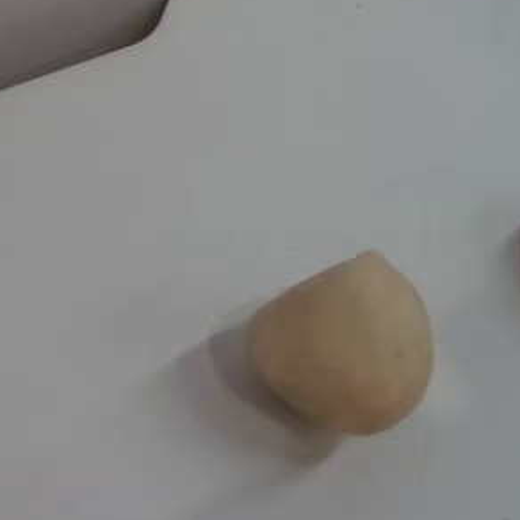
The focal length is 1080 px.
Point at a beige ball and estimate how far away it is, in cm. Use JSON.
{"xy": [344, 344], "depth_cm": 31.6}
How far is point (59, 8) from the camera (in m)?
0.43
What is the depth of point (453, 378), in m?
0.39
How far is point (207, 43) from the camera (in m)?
0.46
